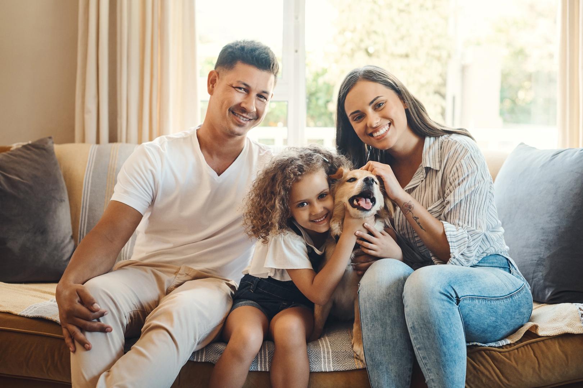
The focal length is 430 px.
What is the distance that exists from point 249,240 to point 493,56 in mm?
3050

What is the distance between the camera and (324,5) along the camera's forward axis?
3.01 meters

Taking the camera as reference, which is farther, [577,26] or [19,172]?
[577,26]

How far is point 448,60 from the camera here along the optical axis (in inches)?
153

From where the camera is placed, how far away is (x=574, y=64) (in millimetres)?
2521

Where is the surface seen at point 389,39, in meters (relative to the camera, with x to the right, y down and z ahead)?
(0.91, -1.45, 4.05)

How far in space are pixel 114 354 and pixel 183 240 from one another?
495 mm

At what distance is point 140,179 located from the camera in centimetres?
152

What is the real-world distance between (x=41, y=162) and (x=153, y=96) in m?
0.70

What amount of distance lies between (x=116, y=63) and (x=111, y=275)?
60.6 inches

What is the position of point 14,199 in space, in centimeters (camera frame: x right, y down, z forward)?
(-115, 2, 180)

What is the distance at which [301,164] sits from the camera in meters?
1.42

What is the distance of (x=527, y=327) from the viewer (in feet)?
4.39

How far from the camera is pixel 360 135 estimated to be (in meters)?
1.58

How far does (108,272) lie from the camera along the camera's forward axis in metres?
1.45

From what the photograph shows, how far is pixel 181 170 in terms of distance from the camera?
1618mm

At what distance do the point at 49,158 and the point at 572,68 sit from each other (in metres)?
2.84

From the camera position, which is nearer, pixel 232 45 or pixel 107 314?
pixel 107 314

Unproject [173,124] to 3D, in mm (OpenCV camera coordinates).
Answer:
(-678, -401, 2486)

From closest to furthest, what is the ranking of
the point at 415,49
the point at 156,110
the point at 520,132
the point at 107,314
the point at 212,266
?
the point at 107,314 < the point at 212,266 < the point at 156,110 < the point at 520,132 < the point at 415,49

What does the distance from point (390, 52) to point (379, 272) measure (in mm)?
3348

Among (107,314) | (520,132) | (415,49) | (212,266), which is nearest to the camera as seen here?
(107,314)

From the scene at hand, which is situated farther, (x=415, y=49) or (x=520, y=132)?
(x=415, y=49)
